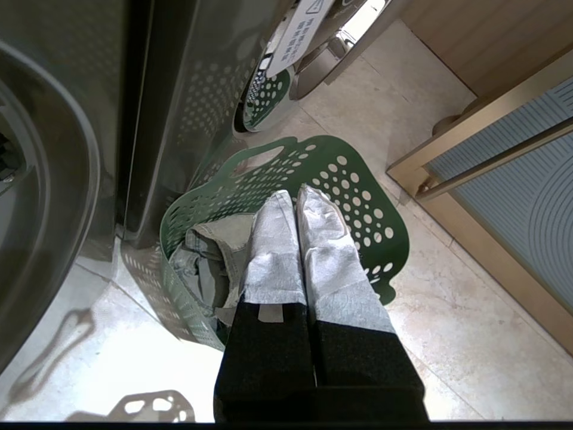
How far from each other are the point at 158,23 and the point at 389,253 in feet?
1.823

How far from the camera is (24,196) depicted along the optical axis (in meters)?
0.289

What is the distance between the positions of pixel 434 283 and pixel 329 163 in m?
0.555

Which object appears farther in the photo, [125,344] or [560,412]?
[560,412]

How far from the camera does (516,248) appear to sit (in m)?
1.058

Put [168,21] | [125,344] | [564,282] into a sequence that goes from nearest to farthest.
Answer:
[168,21], [125,344], [564,282]

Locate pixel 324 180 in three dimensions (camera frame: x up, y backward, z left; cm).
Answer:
(6.9, -78.3, -7.5)

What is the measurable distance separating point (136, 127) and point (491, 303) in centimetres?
114.6

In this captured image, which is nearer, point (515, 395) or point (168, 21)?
point (168, 21)

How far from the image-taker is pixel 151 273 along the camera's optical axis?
2.630 ft

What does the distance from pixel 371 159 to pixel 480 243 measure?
0.388 m

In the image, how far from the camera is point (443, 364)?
1021mm

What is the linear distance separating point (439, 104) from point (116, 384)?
1281mm

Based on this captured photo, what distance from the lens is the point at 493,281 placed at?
119.4cm

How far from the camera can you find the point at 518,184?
3.028ft

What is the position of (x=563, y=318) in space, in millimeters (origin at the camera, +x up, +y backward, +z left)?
(-293, -1133, -786)

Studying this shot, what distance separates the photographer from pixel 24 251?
0.350 metres

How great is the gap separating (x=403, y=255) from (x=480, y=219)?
0.512 meters

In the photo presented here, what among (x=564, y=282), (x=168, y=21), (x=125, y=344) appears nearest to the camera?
(x=168, y=21)

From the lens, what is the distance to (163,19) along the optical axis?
0.248m

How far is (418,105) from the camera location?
1.312m

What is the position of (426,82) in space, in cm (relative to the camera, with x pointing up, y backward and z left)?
(46.2, -137.1, -48.6)

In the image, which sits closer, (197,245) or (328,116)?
(197,245)
